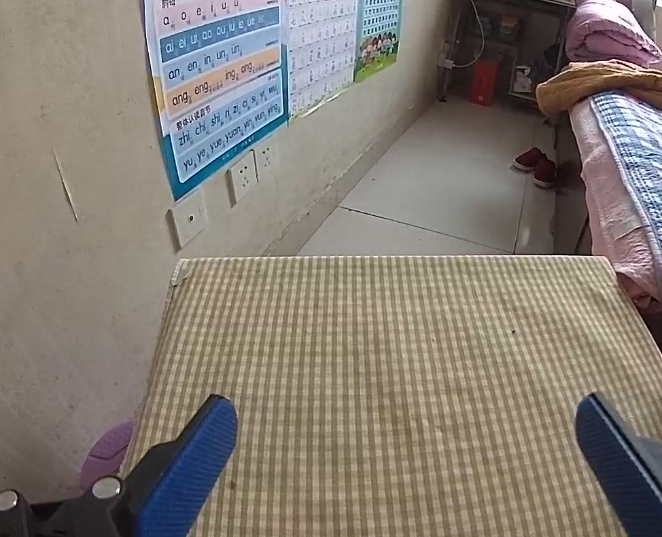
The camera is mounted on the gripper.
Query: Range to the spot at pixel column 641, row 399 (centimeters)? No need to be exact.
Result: ~31 centimeters
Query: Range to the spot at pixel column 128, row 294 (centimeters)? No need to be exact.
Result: ~66 centimeters
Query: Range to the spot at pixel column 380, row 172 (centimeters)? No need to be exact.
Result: ~155 centimeters
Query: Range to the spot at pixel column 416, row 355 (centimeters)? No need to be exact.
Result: ~38 centimeters
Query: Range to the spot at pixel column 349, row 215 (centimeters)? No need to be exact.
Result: ~134 centimeters
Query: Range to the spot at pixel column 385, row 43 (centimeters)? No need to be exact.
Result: ~133 centimeters
